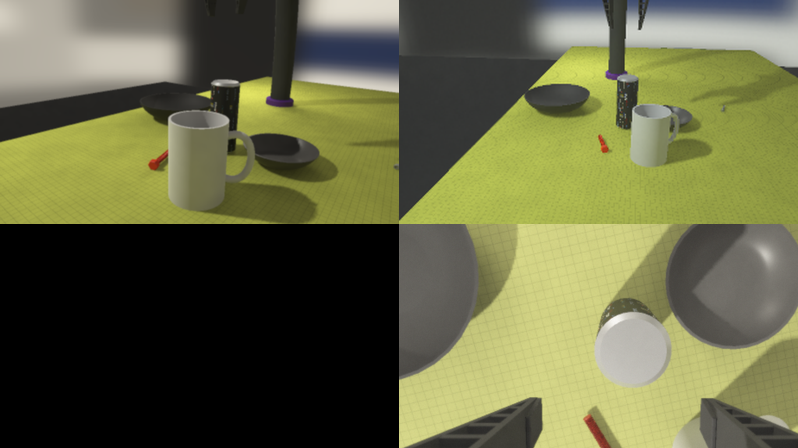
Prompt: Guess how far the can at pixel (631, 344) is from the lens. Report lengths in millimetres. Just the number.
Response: 279

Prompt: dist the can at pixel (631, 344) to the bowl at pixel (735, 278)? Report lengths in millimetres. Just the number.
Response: 173

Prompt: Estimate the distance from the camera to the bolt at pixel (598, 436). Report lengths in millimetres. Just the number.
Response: 420

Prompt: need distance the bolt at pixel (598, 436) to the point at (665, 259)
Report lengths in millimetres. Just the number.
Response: 188

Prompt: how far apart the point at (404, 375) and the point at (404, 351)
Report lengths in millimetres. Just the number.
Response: 34

